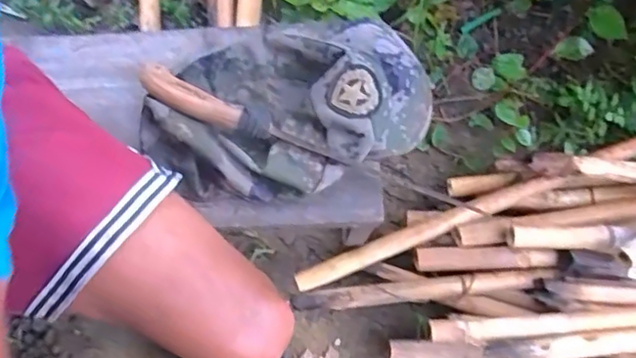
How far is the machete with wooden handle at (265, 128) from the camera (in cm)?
55.3
